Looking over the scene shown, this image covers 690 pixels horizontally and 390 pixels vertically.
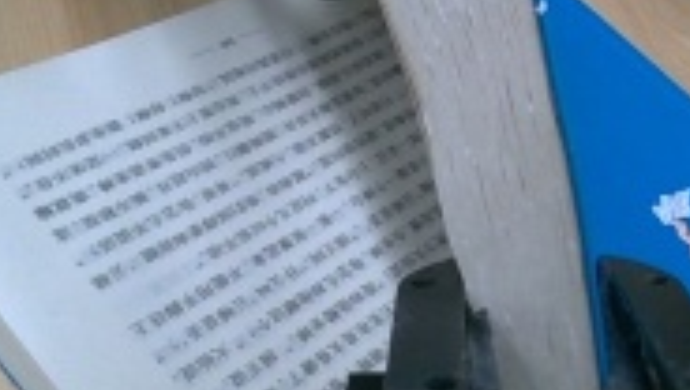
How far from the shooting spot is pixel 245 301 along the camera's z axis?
0.174 meters

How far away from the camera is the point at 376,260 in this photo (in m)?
0.186

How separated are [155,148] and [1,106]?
3.2 cm

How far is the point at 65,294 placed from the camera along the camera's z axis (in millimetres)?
167

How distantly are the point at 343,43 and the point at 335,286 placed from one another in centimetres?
7.2

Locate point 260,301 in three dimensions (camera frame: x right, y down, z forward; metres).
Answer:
(-0.017, 0.023, 0.175)

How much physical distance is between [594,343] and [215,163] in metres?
0.120

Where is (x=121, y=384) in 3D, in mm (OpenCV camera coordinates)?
(-42, 36, 160)

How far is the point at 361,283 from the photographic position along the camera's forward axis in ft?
0.598

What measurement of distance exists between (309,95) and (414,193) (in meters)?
0.036

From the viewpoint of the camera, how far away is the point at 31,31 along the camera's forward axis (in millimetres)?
226

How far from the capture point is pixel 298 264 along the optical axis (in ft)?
0.596

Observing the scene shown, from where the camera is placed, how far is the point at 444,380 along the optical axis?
0.079m

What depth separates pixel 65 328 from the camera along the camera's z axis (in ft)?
0.537

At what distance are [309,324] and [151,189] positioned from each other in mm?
45

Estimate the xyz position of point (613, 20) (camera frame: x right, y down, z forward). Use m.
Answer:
(0.092, -0.060, 0.275)

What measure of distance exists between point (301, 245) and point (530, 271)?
0.316 ft

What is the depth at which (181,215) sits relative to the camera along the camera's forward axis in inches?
7.18
